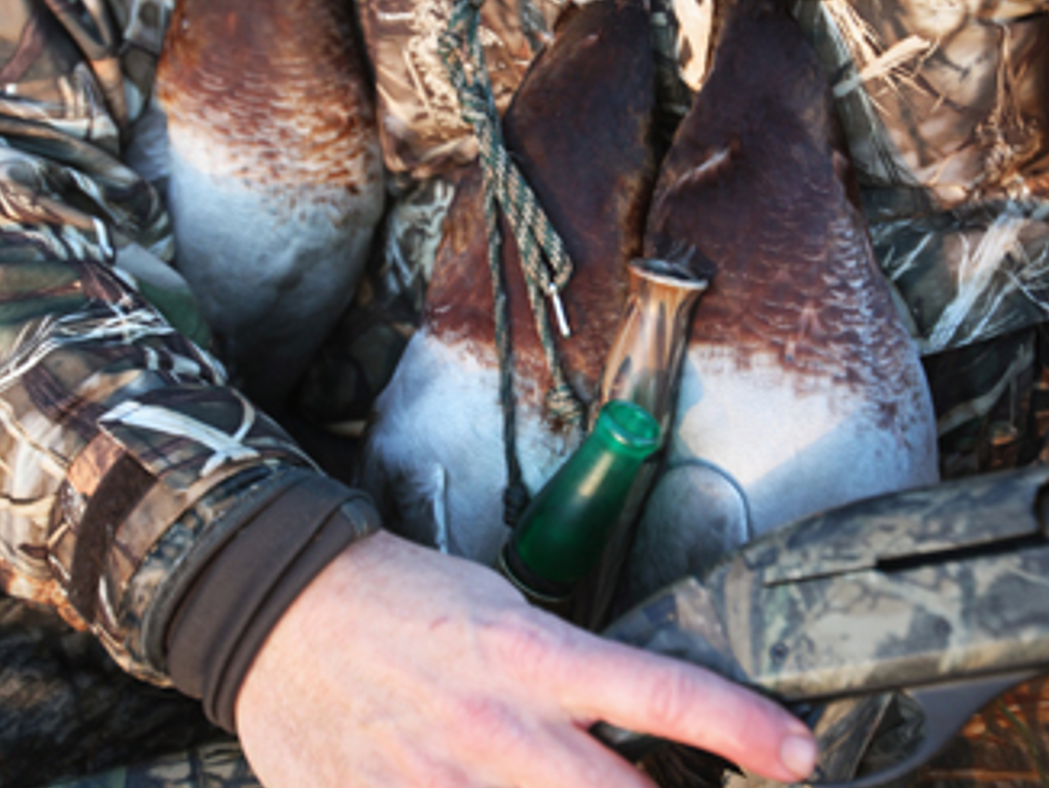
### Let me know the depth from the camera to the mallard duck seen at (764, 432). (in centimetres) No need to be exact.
56 cm

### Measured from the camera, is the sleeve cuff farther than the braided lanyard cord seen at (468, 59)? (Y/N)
N

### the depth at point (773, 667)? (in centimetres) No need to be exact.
48 cm

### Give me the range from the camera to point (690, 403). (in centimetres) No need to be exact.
57 cm

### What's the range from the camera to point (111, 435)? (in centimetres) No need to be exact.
56 cm

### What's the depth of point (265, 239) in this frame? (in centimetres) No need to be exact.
69 cm

